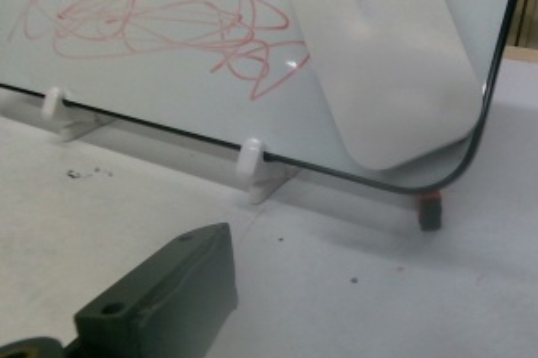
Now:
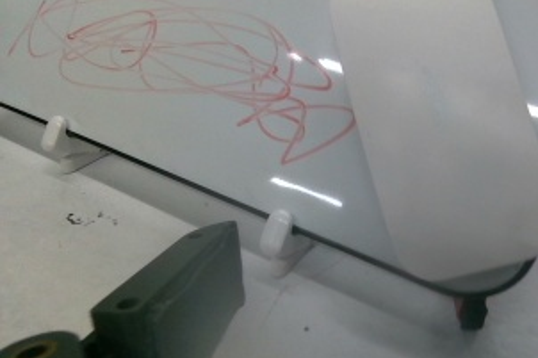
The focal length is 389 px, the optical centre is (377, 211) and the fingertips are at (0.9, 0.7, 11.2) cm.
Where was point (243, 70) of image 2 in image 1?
[212, 22]
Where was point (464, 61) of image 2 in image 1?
out of view
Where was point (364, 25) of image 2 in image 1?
out of view
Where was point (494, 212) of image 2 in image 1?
[427, 98]
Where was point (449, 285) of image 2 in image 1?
[402, 182]
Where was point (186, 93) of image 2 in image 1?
[164, 51]
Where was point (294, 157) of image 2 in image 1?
[262, 92]
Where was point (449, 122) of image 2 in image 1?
[383, 29]
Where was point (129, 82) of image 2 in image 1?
[114, 49]
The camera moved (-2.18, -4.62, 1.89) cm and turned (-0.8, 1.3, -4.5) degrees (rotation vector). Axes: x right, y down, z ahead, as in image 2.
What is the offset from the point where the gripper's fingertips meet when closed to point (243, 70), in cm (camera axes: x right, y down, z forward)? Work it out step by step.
In image 1: (212, 22)
Lens distortion: small
With the camera's turn undone = (212, 22) rotated by (0.8, -1.3, 4.5) degrees = (216, 0)
Parallax in y = 0 − 70 = -70 px
Pixels from centre = 0 − 211 = -211 px
Depth = (focal length × move down − pixels from centre × move ahead) ÷ parallax = (389 × (-4.62) − (-211) × 1.89) ÷ (-70) = (-1797.18 − (-398.79)) ÷ (-70) = -1398.39 ÷ (-70) = 20.0 cm
Right of the camera = (x − centre x) × depth ÷ focal length = (243 − 377) × 20.0 ÷ 389 = -6.9 cm
Down from the camera = (y − centre y) × depth ÷ focal length = (70 − 211) × 20.0 ÷ 389 = -7.2 cm
From the fingertips = (right, down, depth) − fingertips = (-6.9, -7.2, 20.0) − (0.9, 0.7, 11.2) = (-7.8, -7.9, 8.8) cm
Between the fingers? no
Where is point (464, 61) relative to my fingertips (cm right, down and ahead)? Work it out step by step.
In image 1: out of view, so can't triangulate
Estimated depth ≈ 14.9 cm
Right of the camera = (x − centre x) × depth ÷ focal length = (464 − 377) × 14.9 ÷ 389 = 3.3 cm
Down from the camera = (y − centre y) × depth ÷ focal length = (61 − 211) × 14.9 ÷ 389 = -5.7 cm
From the fingertips = (right, down, depth) − fingertips = (3.3, -5.7, 14.9) − (0.9, 0.7, 11.2) = (2.4, -6.4, 3.7) cm
Between the fingers? no
